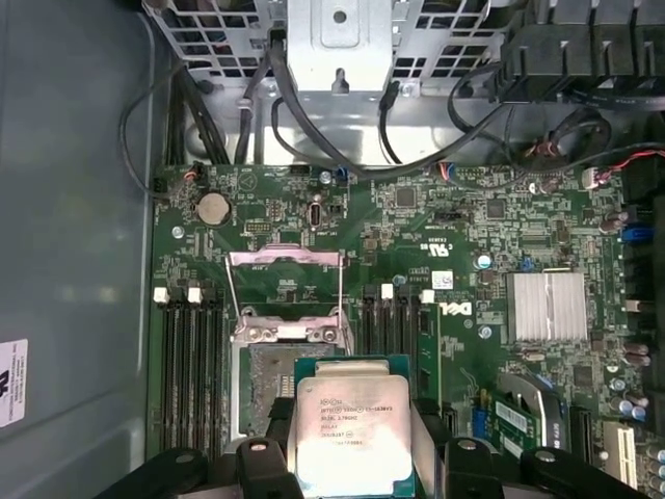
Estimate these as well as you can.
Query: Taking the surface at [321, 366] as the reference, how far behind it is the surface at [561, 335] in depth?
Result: about 0.087 m
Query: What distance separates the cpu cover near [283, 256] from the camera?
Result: about 0.220 m
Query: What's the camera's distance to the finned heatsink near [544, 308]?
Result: about 0.247 m
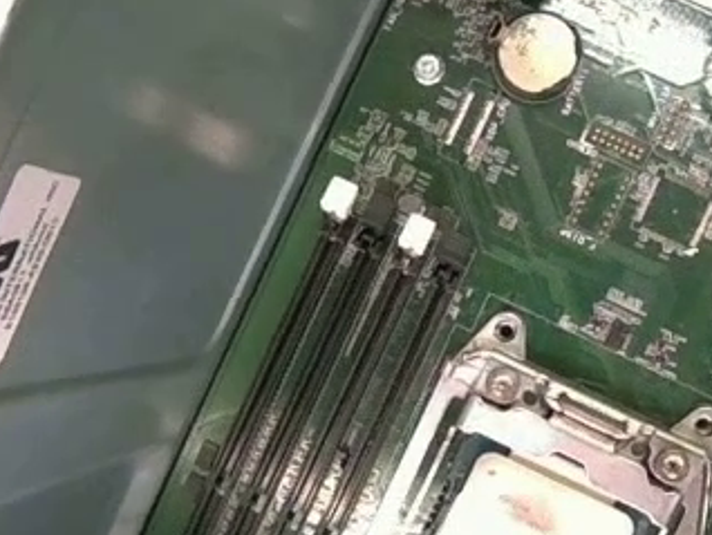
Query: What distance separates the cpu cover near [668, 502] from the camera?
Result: about 0.208 m
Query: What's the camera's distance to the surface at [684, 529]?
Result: about 0.211 m
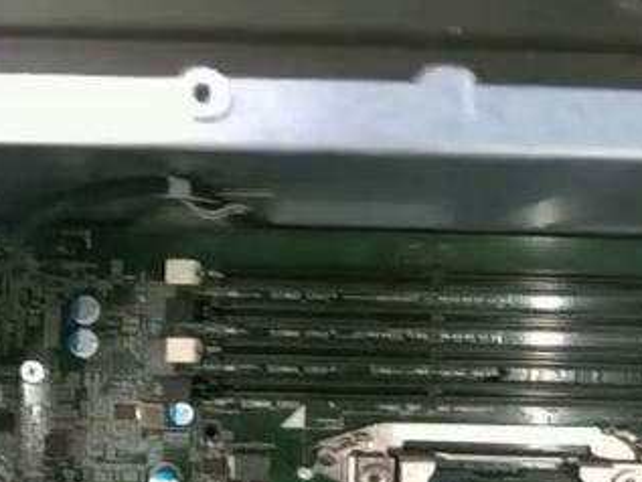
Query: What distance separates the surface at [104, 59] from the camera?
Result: about 0.074 m
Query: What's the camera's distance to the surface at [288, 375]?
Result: about 0.221 m
